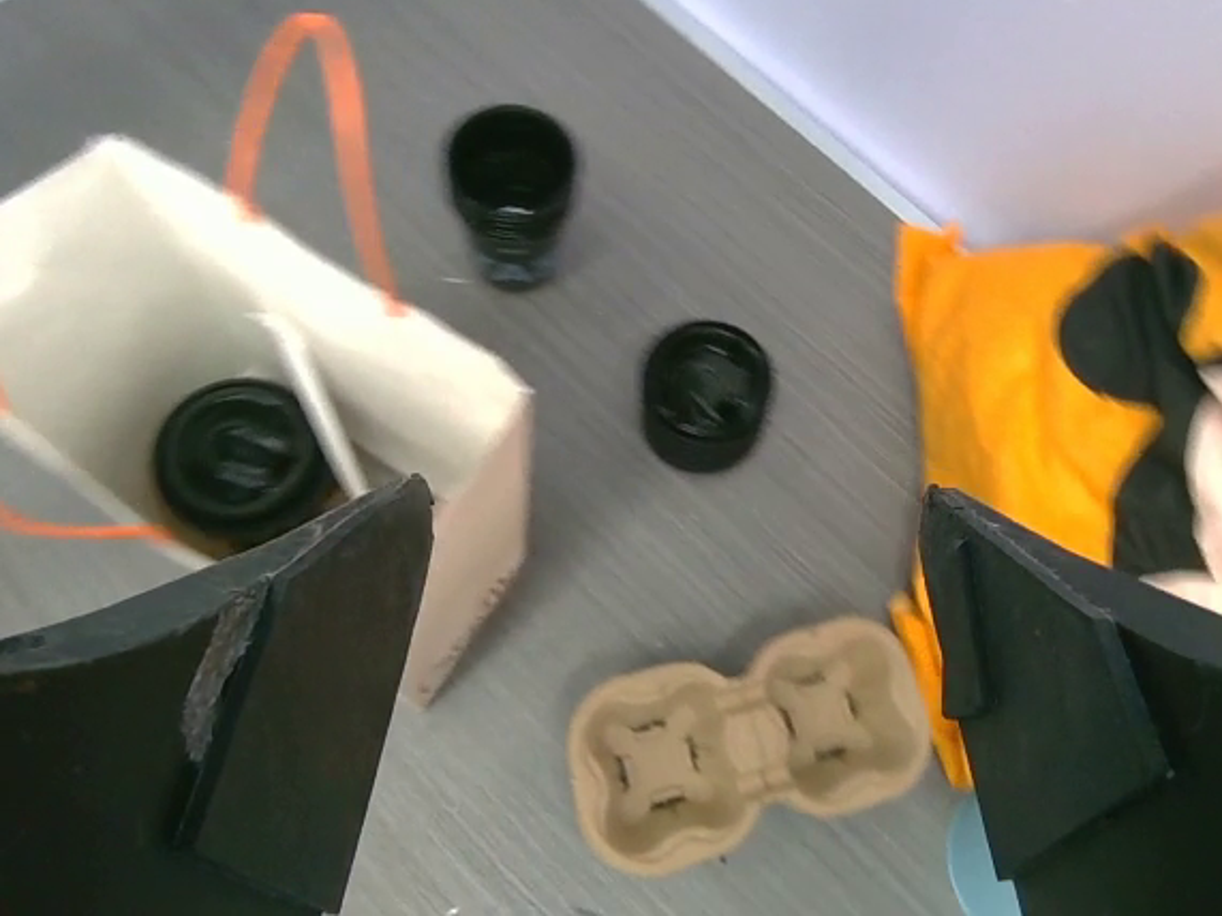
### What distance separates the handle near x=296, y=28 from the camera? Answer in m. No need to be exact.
About 0.69 m from the camera.

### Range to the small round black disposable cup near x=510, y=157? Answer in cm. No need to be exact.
It's roughly 59 cm from the lens.

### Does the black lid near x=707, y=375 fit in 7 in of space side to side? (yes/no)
Yes

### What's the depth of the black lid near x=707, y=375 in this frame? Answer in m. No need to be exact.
The camera is 0.57 m from the black lid near x=707, y=375.

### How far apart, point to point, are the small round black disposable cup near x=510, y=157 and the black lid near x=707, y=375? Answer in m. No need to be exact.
About 0.21 m, straight-line.

